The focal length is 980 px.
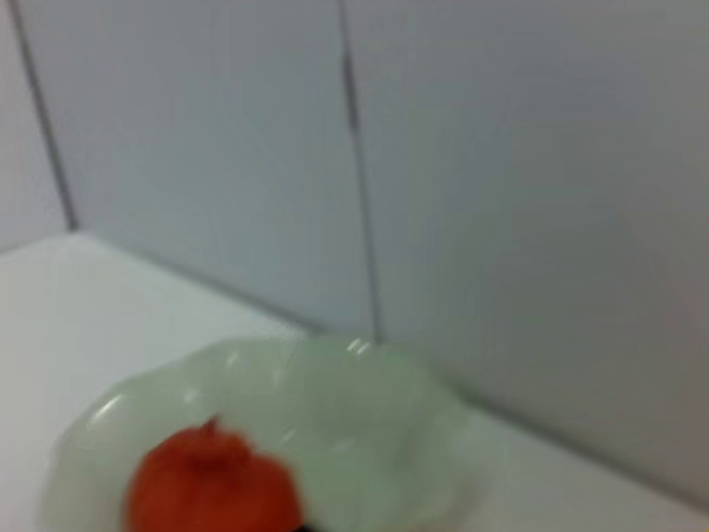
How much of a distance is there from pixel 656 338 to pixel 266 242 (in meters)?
0.338

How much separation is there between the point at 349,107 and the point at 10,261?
401 mm

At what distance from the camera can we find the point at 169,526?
469 millimetres

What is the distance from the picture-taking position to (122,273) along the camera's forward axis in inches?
32.96

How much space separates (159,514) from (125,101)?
17.32 inches

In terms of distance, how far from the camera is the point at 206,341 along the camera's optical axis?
2.362 feet

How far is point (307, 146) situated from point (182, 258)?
0.219 meters

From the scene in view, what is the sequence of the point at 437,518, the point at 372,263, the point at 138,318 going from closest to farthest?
the point at 437,518 → the point at 372,263 → the point at 138,318

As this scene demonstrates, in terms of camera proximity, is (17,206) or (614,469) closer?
(614,469)

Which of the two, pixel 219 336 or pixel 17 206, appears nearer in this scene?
pixel 219 336

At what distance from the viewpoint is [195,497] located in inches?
18.82

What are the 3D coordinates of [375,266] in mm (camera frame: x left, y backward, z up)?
(-14, -669, -1)

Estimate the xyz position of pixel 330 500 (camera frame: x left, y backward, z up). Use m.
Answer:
(0.013, -0.531, -0.127)

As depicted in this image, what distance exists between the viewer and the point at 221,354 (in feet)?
1.997

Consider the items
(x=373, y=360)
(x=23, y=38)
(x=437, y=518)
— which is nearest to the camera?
(x=437, y=518)

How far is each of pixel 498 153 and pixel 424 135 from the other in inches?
2.24

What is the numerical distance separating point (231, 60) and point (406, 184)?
0.171 metres

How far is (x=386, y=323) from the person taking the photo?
0.673 m

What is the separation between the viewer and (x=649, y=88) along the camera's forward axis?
18.00 inches

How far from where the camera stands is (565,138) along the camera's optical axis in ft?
1.658

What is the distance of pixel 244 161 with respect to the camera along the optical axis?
0.734m

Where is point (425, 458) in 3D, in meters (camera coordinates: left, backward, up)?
(-0.039, -0.539, -0.107)

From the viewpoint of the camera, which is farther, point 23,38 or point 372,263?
point 23,38
